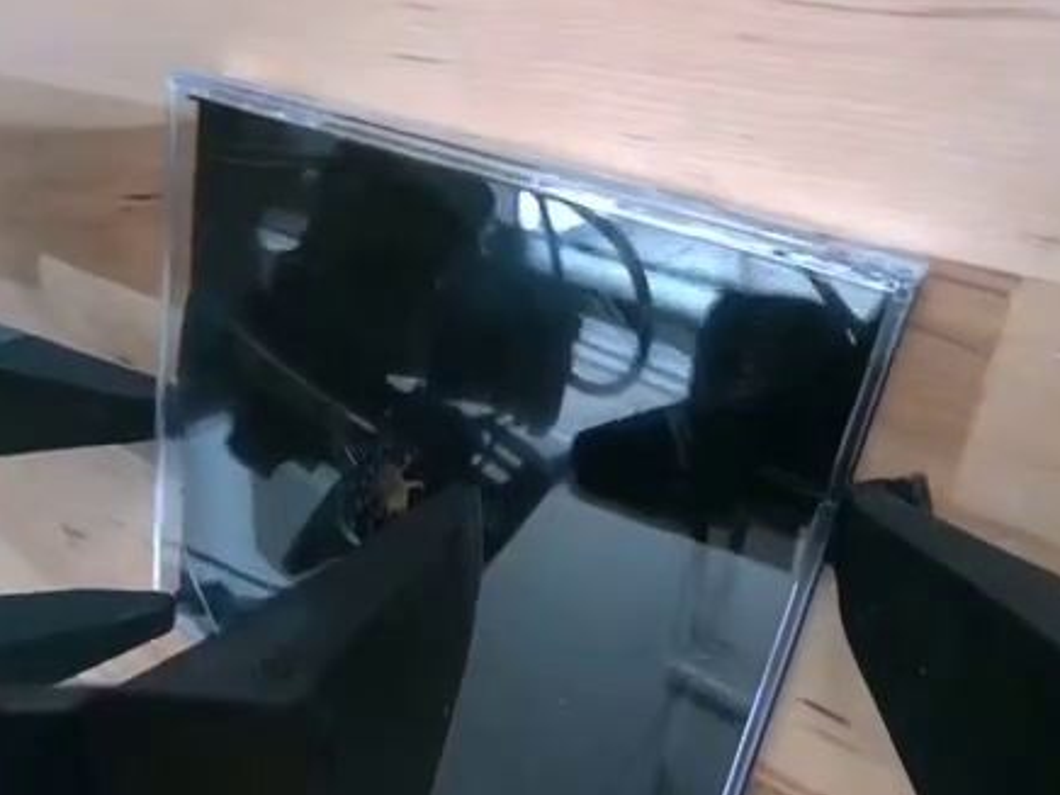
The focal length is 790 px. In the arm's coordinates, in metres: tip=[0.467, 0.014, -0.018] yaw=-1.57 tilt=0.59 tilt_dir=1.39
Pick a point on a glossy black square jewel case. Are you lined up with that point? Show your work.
Glossy black square jewel case: pixel (509, 429)
Where the gripper would land: (683, 500)
Gap right in the image ≈ -0.029 m
Gap up in the image ≈ 0.007 m
Image right, in the arm's axes = (cos(yaw), sin(yaw)) = (cos(-1.57), sin(-1.57)) = (0.001, -1.000)
Image up, in the arm's axes = (-sin(yaw), cos(yaw)) = (1.000, 0.001)
Move = gap right × image right + gap up × image up = -0.029 × (0.001, -1.000) + 0.007 × (1.000, 0.001) = (0.007, 0.029) m
New position = tip + move = (0.467, 0.014) + (0.007, 0.029) = (0.474, 0.043) m
Distance to move = √(0.007² + 0.029²) = 0.030 m
Lined up (within 0.02 m)? 0.030 ≥ 0.02, so no
